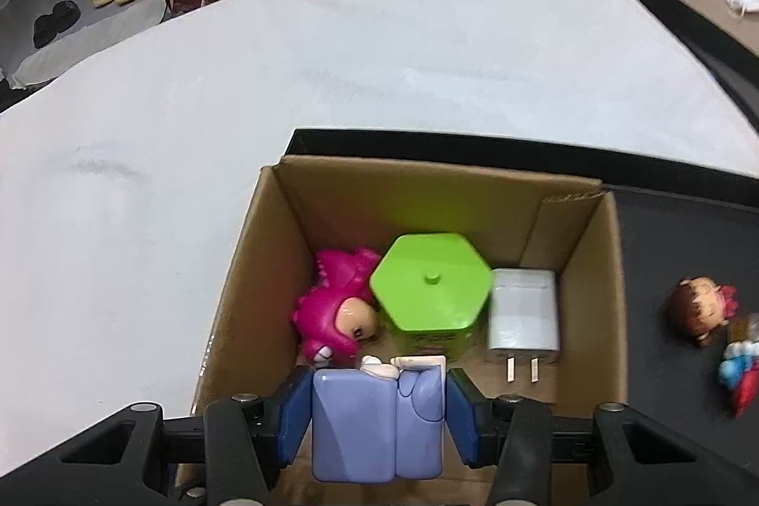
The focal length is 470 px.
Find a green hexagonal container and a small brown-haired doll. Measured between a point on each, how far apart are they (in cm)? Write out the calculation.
Green hexagonal container: at (429, 289), depth ≈ 21.3 cm
Small brown-haired doll: at (700, 311), depth ≈ 21.8 cm
Offset in the image plane ≈ 15.9 cm
Depth offset = 21.8 − 21.3 = 0.5 cm
Distance = √(offset in the image plane² + depth offset²) = √(15.9² + 0.5²) = 15.9 cm
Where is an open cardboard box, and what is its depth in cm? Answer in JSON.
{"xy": [592, 263], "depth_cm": 19.0}
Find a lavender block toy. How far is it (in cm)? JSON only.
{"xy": [377, 427], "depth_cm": 12.6}
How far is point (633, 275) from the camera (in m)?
0.262
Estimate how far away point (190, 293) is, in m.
0.293
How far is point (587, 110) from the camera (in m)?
0.330
